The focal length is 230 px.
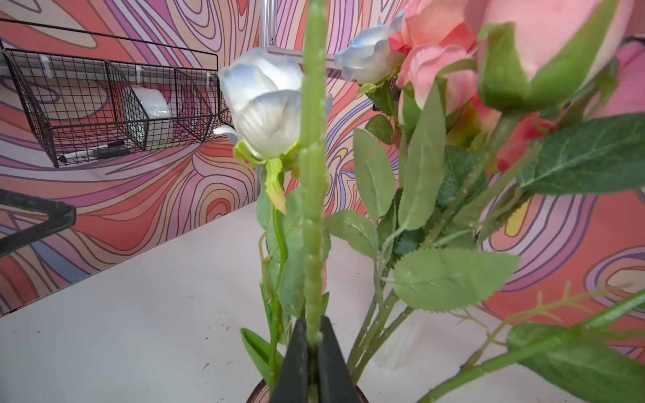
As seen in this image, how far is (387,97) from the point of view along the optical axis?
0.25 meters

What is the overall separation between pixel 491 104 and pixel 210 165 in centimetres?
71.9

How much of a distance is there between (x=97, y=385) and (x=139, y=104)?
15.98 inches

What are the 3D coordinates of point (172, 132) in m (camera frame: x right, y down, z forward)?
(-0.259, -0.122, 0.428)

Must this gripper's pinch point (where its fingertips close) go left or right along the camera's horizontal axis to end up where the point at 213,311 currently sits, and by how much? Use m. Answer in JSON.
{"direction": "left", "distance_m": 0.187}

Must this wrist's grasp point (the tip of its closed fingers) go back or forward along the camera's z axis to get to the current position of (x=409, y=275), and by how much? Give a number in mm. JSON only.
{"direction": "forward", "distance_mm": 26}

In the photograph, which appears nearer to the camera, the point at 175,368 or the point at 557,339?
the point at 557,339

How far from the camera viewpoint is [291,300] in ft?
0.48

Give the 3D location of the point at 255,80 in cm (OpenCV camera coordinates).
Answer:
(-2.9, -6.2, 12.4)

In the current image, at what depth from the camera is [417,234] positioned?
0.13 metres

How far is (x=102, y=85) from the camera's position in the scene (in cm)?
42.5

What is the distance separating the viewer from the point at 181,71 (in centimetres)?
51.6

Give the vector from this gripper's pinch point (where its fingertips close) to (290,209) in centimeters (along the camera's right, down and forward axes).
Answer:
(-1.1, -4.6, 4.9)

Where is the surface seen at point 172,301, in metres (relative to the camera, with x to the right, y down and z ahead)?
(-0.274, 0.188, 0.454)

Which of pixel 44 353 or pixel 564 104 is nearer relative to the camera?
pixel 564 104

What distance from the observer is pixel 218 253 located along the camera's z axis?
581mm

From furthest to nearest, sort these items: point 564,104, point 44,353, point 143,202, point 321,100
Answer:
point 143,202
point 44,353
point 564,104
point 321,100

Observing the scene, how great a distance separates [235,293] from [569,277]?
0.70 metres

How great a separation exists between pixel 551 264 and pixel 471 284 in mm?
593

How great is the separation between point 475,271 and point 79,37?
0.63 metres

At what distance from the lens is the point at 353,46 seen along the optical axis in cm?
22.8

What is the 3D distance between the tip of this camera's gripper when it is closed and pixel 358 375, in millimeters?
108

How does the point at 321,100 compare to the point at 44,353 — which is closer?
the point at 321,100

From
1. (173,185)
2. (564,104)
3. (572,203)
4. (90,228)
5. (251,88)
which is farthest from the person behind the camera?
(173,185)

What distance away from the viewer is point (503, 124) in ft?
0.33

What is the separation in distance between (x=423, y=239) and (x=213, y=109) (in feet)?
2.09

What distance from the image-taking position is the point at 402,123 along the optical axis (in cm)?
17.8
